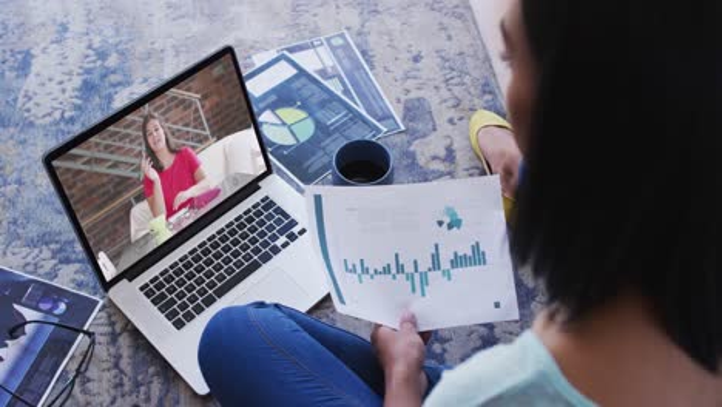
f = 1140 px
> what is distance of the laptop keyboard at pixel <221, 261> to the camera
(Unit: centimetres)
162.0 cm
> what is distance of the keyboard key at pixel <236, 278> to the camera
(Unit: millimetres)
1609 mm
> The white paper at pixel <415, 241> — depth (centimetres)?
152.9 cm
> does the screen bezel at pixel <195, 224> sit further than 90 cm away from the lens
yes
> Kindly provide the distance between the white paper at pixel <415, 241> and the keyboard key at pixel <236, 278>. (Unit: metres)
0.268 m
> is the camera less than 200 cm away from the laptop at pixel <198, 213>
yes
